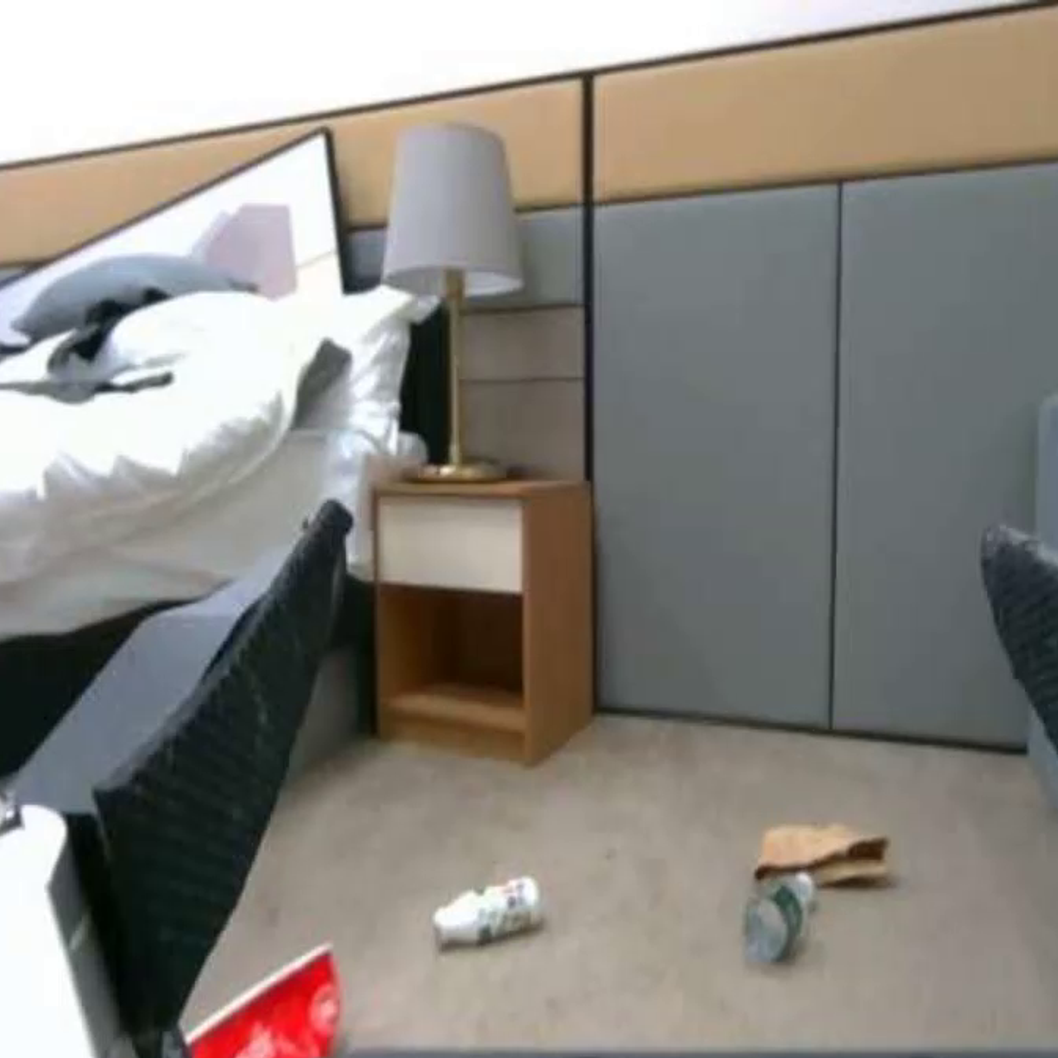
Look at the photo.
Q1. Can you estimate how far the wooden nightstand at (481, 568) is from the lamp at (450, 246)? Measure in m. A rough figure will do.
A1. approximately 0.5m

Q2. Wider than 0.27m? I mean the wooden nightstand.
A2. yes

Q3. distance from camera to the lamp? Measure in m. A rough figure will do.
A3. approximately 1.5m

